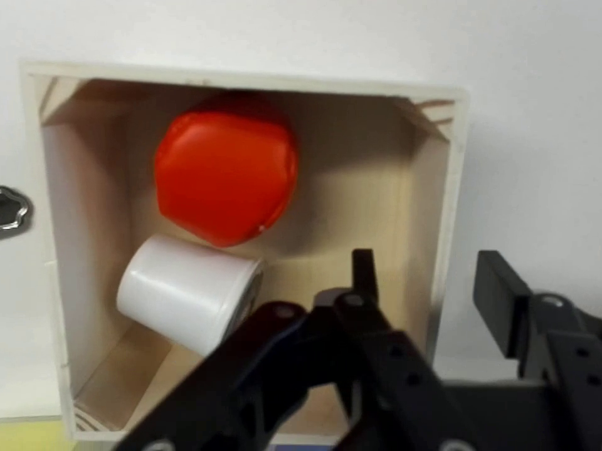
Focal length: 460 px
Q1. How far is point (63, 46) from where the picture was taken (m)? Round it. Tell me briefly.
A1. I'd estimate 0.19 meters.

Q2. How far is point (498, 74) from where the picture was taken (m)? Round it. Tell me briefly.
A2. I'd estimate 0.19 meters.

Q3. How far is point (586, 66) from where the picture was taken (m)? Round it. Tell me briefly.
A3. I'd estimate 0.18 meters.

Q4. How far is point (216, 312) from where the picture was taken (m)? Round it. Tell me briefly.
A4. I'd estimate 0.17 meters.

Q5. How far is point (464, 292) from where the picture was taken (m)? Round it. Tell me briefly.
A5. I'd estimate 0.21 meters.

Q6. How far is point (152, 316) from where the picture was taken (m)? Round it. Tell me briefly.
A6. I'd estimate 0.18 meters.

